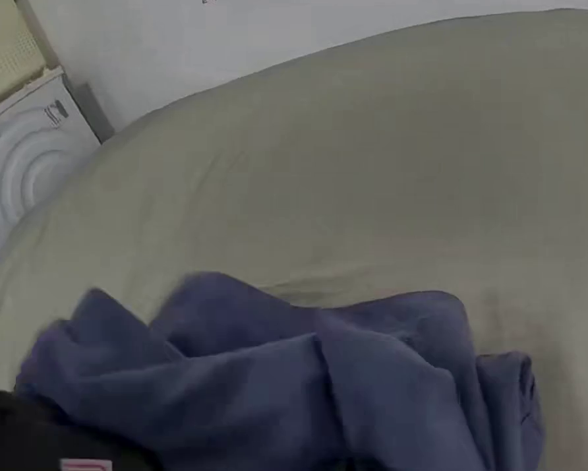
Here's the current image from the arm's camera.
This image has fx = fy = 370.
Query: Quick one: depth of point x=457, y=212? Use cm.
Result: Its depth is about 17.3 centimetres.
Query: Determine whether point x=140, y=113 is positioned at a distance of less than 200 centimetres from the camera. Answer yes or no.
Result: Yes
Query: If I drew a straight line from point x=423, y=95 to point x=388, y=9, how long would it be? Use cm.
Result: Roughly 67.3 centimetres in a straight line.
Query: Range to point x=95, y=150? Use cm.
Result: Depth: 123.0 centimetres.
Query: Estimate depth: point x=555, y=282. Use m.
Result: Its depth is about 0.120 metres.
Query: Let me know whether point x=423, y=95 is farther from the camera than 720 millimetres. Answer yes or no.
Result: No
